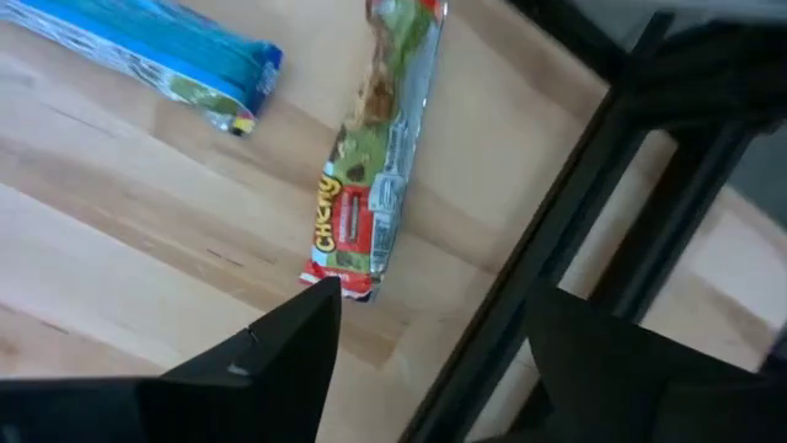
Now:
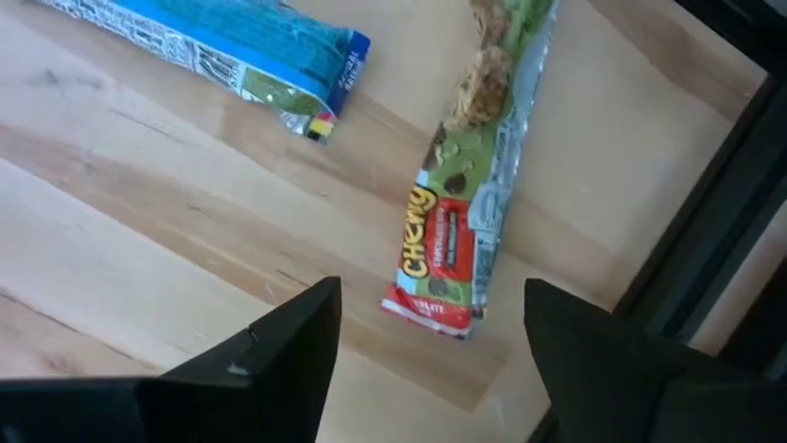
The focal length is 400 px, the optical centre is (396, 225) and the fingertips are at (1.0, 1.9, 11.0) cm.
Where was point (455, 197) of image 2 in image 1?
[356, 184]
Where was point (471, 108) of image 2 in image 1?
[365, 111]
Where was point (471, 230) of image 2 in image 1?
[370, 211]
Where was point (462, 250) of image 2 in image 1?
[363, 227]
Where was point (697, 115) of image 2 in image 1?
[557, 121]
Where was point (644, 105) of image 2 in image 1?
[515, 114]
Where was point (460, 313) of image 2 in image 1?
[362, 280]
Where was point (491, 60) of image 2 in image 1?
[379, 73]
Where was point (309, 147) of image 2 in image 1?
[233, 141]
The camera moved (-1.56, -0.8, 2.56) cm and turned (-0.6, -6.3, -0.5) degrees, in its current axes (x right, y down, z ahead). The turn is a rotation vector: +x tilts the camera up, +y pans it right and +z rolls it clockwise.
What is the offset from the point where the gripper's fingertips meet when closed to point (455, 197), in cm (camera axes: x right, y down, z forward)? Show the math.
Match in image 1: (356, 184)
Lens distortion: small
With the camera's turn undone = (356, 184) rotated by (0.6, 6.3, 0.5) degrees = (400, 180)
Disparity in x = 400 - 455 = -55 px
Pixels from centre = 400 - 396 = 4 px
Depth = (focal length · move right - pixels from centre · move ahead) / disparity = (400 · (-1.56) - 4 · 2.56) / (-55) = (-624 - 10.24) / (-55) = -634.24 / (-55) = 11.5 cm
Right of the camera = (x - centre x) · depth / focal length = (455 - 396) · 11.5 / 400 = 1.7 cm
Down from the camera = (y - centre y) · depth / focal length = (197 - 225) · 11.5 / 400 = -0.8 cm
From the fingertips = (right, down, depth) - fingertips = (1.7, -0.8, 11.5) - (1.0, 1.9, 11.0) = (0.7, -2.7, 0.5) cm
Between the fingers? no
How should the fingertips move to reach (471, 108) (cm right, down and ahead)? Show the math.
Match in image 1: (365, 111)
Lens distortion: small
With the camera's turn undone = (365, 111) rotated by (0.6, 6.3, 0.5) degrees = (410, 107)
Disparity in x = 410 - 471 = -61 px
Pixels from centre = 410 - 396 = 14 px
Depth = (focal length · move right - pixels from centre · move ahead) / disparity = (400 · (-1.56) - 14 · 2.56) / (-61) = (-624 - 35.84) / (-61) = -659.84 / (-61) = 10.8 cm
Right of the camera = (x - centre x) · depth / focal length = (471 - 396) · 10.8 / 400 = 2.0 cm
Down from the camera = (y - centre y) · depth / focal length = (108 - 225) · 10.8 / 400 = -3.2 cm
From the fingertips = (right, down, depth) - fingertips = (2.0, -3.2, 10.8) - (1.0, 1.9, 11.0) = (1.0, -5.1, -0.2) cm
Between the fingers? no
